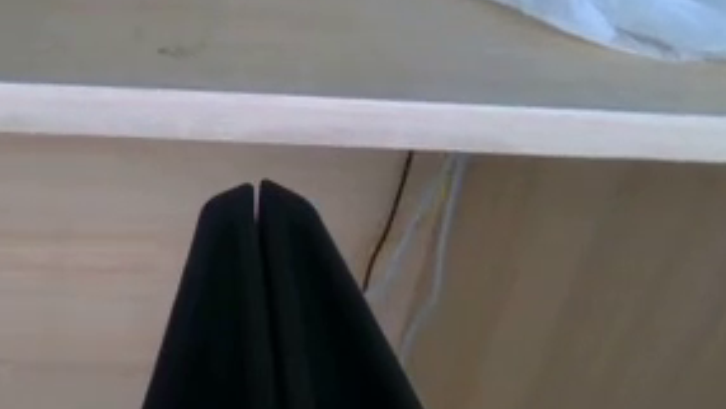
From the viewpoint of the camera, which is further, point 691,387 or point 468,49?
point 691,387

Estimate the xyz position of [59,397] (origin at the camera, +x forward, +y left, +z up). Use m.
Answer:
(0.998, 0.385, -0.247)

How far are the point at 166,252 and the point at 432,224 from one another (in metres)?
0.292

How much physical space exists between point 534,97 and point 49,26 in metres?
0.168

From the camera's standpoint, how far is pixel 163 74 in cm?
26.4

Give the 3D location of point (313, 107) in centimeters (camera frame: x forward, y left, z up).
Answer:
(26.8, 1.7, 3.1)

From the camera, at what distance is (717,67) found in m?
0.342

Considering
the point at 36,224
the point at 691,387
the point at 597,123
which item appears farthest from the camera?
the point at 36,224

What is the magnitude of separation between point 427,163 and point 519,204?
0.150 metres

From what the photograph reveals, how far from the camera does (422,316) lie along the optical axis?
0.973 meters

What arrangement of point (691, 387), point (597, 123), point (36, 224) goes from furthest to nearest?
point (36, 224) → point (691, 387) → point (597, 123)

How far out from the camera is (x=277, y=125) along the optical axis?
0.267 metres

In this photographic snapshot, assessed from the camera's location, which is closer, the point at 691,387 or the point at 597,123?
the point at 597,123

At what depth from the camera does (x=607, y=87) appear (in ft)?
1.022

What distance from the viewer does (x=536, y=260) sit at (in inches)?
28.92

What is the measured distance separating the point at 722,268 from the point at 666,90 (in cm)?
23.7

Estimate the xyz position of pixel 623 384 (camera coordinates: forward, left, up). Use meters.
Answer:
(0.606, -0.174, -0.124)

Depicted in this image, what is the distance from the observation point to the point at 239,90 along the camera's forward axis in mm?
263

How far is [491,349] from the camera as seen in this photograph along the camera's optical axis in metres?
0.816

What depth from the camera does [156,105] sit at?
0.255 m

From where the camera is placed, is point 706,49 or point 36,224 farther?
point 36,224

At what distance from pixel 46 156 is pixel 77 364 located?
0.299 m

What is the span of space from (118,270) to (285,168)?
0.738 ft
